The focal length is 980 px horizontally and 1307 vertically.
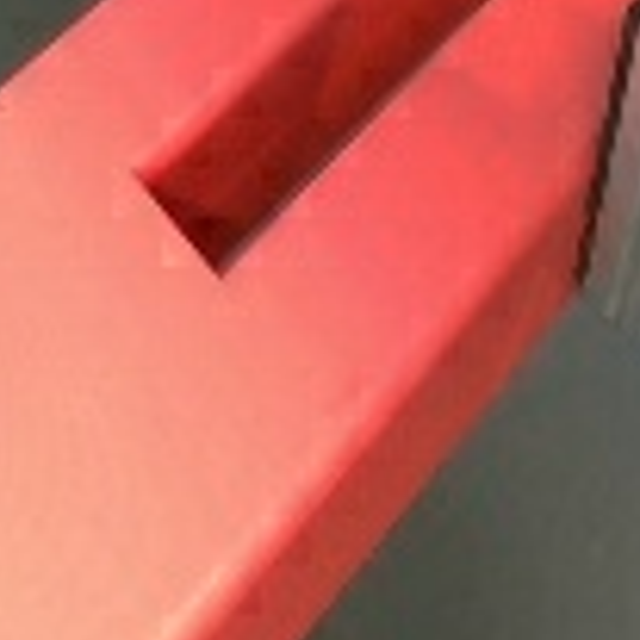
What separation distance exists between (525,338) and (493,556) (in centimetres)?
13.7

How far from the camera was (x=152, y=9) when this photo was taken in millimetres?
134

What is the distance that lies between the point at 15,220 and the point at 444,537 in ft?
0.546

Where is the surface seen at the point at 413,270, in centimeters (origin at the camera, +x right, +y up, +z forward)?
(1.1, 0.4, 11.5)

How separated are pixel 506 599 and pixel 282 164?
143 millimetres

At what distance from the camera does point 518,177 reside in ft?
0.392

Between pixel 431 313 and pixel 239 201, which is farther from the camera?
pixel 239 201

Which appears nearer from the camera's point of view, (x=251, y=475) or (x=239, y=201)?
(x=251, y=475)

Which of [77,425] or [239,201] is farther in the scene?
[239,201]

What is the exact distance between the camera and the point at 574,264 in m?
0.131

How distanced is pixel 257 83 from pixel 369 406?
41 mm

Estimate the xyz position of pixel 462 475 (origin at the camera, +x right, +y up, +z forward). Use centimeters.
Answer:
(4.0, -3.2, 26.8)

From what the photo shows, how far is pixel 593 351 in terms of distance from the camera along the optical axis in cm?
28.3

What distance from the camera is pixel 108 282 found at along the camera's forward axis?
0.380 ft

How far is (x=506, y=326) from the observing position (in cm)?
12.4

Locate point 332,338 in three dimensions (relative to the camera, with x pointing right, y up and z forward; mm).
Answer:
(2, -2, 112)

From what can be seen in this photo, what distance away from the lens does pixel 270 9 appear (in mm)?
134

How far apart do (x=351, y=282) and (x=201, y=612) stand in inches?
1.31

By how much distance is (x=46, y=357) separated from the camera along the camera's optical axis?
11.2 centimetres

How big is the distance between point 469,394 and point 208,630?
0.042 meters

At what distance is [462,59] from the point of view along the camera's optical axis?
0.127 metres
